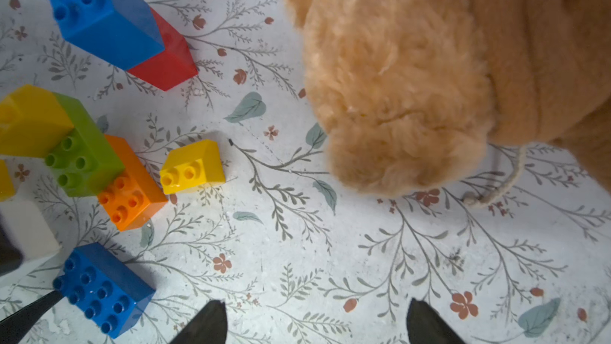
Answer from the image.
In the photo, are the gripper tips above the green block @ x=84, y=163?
No.

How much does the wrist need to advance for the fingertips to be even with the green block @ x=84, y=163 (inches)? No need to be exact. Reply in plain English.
About 4 in.

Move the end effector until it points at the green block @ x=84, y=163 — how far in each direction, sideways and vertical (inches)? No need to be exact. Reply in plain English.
The move is 6 in left and 1 in up.

